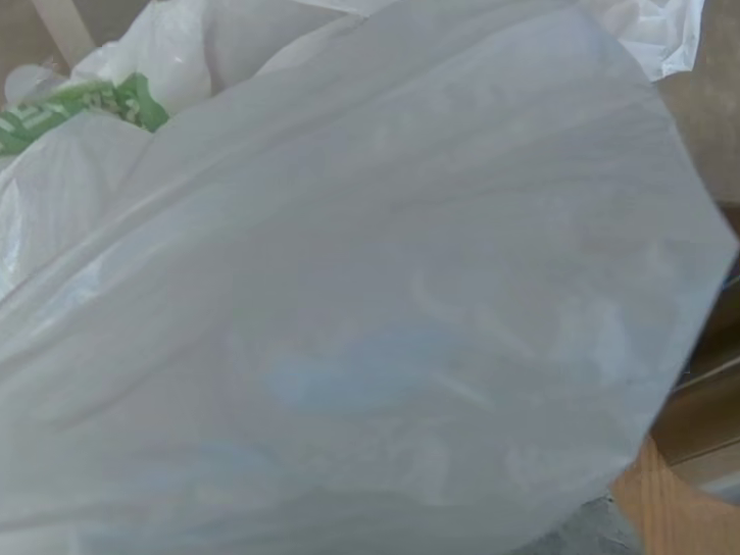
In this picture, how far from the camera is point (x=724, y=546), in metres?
0.689 metres.

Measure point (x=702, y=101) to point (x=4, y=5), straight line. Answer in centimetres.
97.3 centimetres.

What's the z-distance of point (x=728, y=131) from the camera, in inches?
33.9 inches.

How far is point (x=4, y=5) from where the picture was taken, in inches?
36.8 inches.

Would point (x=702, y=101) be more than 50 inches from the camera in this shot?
No.

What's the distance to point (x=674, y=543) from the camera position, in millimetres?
690 millimetres.

